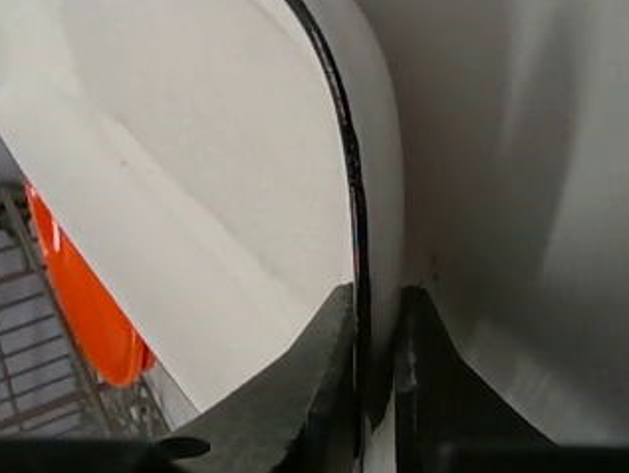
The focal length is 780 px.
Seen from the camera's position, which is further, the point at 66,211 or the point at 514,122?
the point at 66,211

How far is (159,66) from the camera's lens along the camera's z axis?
22.2 cm

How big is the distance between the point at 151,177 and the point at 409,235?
0.416ft

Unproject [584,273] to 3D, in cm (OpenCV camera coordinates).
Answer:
(4.0, 0.6, 11.3)

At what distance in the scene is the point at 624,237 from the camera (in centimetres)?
10.4

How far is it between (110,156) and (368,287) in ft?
0.57

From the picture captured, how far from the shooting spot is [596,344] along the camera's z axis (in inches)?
4.53

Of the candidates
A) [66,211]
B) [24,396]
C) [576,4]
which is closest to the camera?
[576,4]

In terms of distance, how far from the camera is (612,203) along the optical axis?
0.340ft

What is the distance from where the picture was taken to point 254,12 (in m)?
0.17

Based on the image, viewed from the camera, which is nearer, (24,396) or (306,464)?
(306,464)

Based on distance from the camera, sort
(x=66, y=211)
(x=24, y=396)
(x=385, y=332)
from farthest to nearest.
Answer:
(x=24, y=396)
(x=66, y=211)
(x=385, y=332)

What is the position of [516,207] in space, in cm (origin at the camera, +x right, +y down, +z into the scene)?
(3.3, -0.5, 12.2)

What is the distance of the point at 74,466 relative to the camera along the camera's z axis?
36mm

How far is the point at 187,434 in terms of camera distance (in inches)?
3.19

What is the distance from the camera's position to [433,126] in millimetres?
136

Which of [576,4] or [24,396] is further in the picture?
[24,396]

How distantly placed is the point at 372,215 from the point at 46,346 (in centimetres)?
56.1

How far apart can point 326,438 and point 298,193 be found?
0.09 m

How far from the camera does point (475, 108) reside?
12.4 cm

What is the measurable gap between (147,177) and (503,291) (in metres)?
0.16

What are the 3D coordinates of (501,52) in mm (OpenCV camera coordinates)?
(28, -28, 115)

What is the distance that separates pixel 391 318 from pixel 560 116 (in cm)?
4.3
